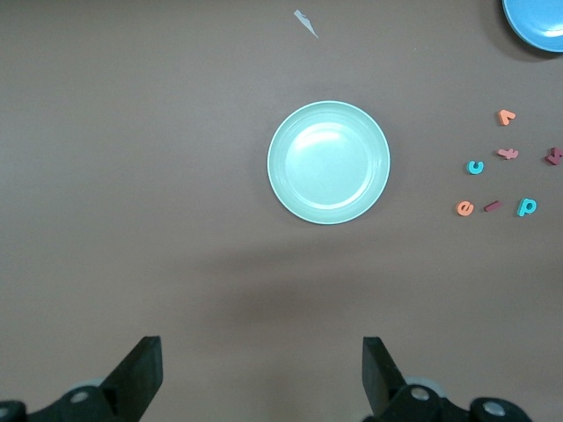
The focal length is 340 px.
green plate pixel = <327, 161>
